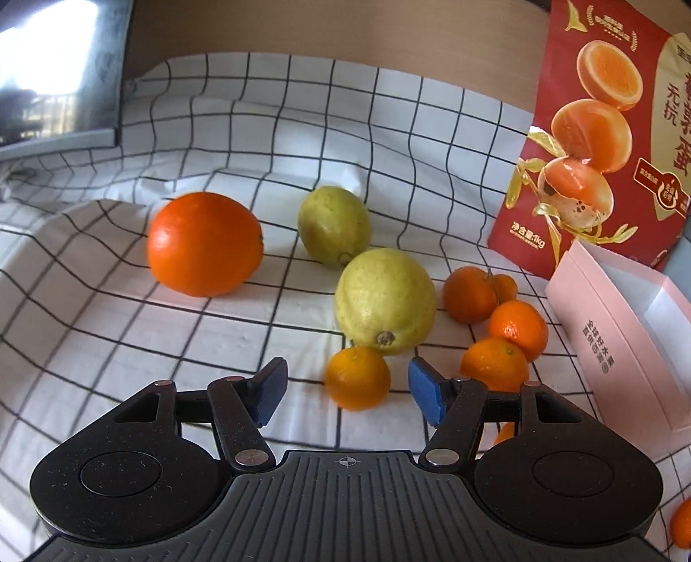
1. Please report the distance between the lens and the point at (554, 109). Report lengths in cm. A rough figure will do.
23 cm.
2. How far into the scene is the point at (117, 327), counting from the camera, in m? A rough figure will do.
0.17 m.
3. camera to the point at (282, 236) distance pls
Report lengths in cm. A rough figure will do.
28 cm.
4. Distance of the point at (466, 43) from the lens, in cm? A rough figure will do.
25 cm.
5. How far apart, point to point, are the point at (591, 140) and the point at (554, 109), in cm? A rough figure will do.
5 cm.
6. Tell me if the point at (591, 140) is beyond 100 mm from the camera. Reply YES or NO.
YES.
